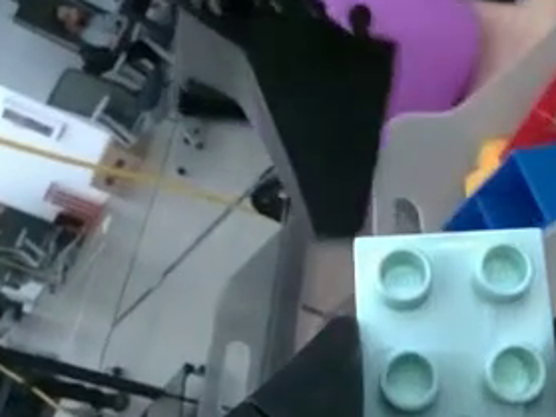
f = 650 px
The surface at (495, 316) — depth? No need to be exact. 97 mm
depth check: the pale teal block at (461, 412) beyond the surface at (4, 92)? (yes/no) no
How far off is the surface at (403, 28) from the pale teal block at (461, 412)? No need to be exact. 375 mm
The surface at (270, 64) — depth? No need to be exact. 165 mm
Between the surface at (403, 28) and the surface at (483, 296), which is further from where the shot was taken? the surface at (403, 28)
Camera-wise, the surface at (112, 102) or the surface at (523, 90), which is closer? the surface at (523, 90)
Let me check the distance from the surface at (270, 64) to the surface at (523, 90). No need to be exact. 218 mm
